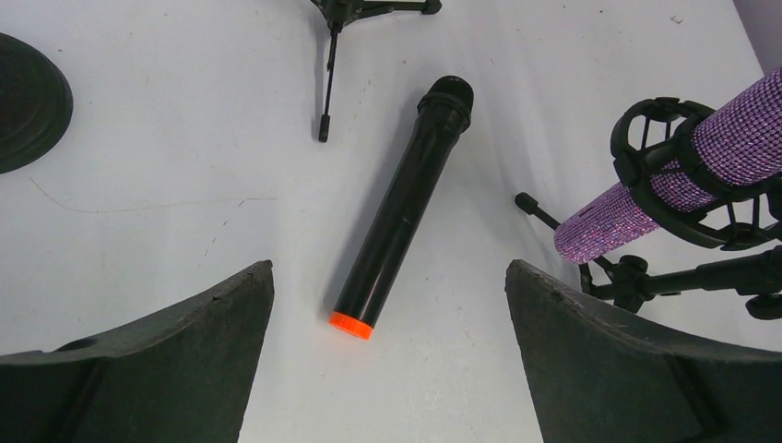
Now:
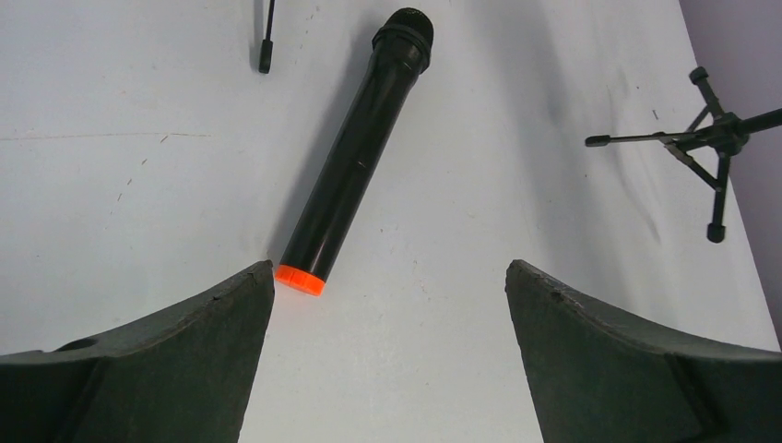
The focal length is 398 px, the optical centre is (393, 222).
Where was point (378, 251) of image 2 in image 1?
[424, 298]
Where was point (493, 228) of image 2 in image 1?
hidden
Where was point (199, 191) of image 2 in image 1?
[268, 246]
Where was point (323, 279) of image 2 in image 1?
[371, 325]
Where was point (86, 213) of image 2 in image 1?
[180, 267]
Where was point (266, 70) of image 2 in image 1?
[324, 140]
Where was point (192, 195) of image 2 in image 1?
[262, 250]
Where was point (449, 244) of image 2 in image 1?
[493, 291]
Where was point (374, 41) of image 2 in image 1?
[419, 106]
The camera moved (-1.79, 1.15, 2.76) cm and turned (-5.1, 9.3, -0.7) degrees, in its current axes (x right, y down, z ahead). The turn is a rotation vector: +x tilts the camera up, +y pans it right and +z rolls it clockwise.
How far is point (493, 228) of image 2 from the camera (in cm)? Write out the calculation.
In image 1: hidden, so can't triangulate
Estimated depth ≈ 36.5 cm
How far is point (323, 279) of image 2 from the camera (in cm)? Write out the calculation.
In image 1: (371, 325)
Lens distortion: small
With the camera's turn undone = (371, 325) rotated by (5.1, -9.3, 0.7) degrees = (305, 289)
Disparity in x = 305 − 323 = -18 px
Pixels from centre = 305 − 393 = -88 px
Depth = (focal length × move right − pixels from centre × move ahead) / disparity = (398 × (-1.79) − (-88) × 2.76) / (-18) = (-712.42 − (-242.88)) / (-18) = -469.54 / (-18) = 26.1 cm
